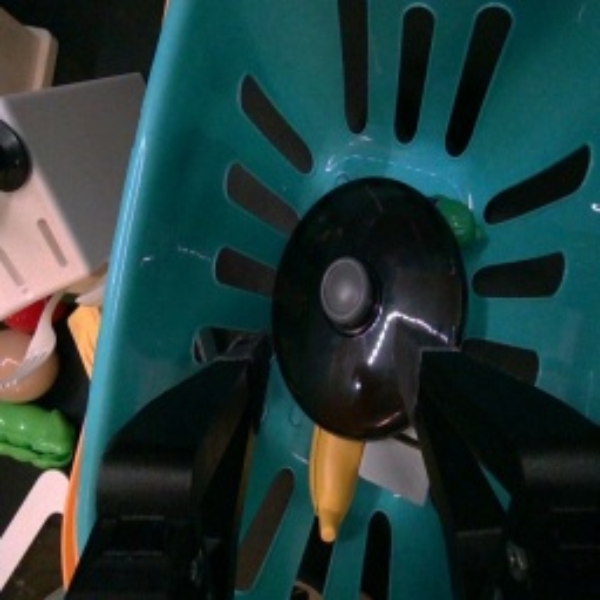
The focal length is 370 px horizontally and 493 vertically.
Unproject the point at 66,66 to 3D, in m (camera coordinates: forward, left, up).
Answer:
(0.302, 0.195, 0.144)

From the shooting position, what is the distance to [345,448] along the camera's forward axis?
20.1cm

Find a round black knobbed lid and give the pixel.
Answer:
(364,277)

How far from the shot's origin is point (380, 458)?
22.2cm

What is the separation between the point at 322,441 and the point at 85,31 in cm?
30.6

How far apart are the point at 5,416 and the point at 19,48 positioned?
0.700 ft

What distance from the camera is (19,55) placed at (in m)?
0.29

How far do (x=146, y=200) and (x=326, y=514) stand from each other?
15.0cm

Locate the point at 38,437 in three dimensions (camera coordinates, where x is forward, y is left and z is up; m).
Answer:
(0.278, 0.201, -0.080)

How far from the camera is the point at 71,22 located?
30.1 centimetres

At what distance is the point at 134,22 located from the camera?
286 mm

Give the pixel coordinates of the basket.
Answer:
(212, 141)

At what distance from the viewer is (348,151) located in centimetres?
22.4

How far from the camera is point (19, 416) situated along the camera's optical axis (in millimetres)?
274

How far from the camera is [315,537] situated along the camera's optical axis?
0.22 metres

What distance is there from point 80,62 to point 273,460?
0.28m
